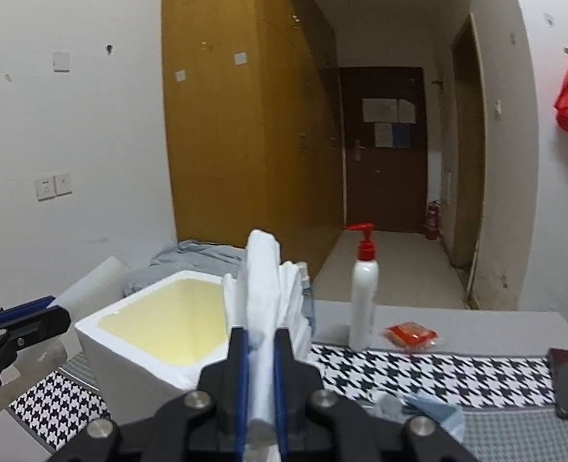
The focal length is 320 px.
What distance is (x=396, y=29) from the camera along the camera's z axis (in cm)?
319.9

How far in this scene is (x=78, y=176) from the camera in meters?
1.126

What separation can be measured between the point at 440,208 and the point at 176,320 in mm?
3712

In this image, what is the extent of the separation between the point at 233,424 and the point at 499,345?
1.817ft

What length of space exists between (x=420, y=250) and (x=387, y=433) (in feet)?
11.300

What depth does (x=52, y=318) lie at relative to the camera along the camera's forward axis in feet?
0.502

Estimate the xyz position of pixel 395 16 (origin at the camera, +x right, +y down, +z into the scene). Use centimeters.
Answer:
(131.7, -245.8, 290.2)

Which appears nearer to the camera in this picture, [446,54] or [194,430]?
[194,430]

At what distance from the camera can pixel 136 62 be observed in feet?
4.480

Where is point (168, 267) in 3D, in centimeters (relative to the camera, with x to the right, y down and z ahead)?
(-57.3, 17.8, 151.5)

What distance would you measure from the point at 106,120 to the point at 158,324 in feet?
4.149

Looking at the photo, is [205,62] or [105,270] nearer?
[105,270]

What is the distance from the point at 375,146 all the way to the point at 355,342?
11.809ft

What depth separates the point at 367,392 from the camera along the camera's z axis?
0.382m

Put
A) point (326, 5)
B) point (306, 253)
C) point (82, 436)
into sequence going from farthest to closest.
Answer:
point (326, 5)
point (306, 253)
point (82, 436)

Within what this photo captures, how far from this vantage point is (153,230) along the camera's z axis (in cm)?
161.0

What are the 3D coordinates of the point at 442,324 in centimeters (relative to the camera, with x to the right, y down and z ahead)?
(29.8, 16.7, 52.6)

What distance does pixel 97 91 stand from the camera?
1.162 metres

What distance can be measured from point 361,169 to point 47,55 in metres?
3.511

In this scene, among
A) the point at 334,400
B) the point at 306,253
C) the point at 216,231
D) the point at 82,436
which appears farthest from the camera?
the point at 306,253

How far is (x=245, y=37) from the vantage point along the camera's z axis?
1378 mm

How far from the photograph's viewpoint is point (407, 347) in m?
0.460

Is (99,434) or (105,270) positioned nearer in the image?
(99,434)
